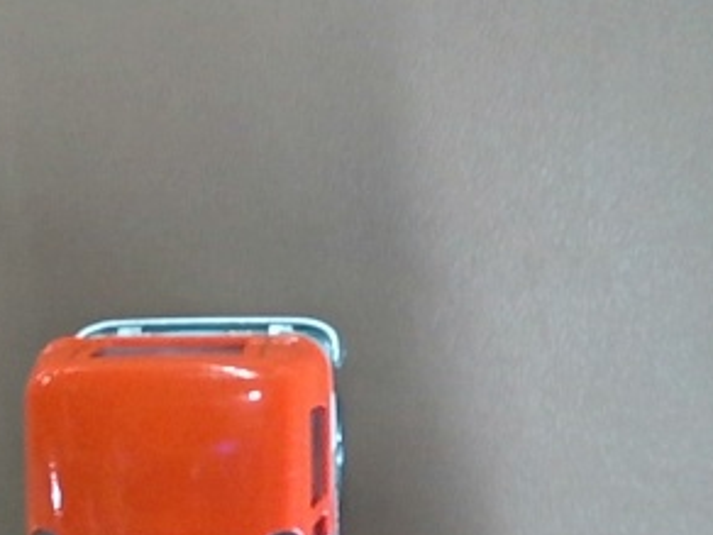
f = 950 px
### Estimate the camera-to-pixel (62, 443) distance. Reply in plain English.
It's about 0.13 m away.

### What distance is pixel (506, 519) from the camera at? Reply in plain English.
Estimated at 0.18 m.

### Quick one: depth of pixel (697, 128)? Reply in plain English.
Its depth is about 0.19 m.

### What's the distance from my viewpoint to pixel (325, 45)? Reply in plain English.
The depth is 0.19 m.

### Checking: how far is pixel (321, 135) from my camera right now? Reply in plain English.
Estimated at 0.19 m.

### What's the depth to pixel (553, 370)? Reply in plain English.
Pixel (553, 370) sits about 0.18 m away.

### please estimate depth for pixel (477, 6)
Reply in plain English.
It's 0.19 m away.

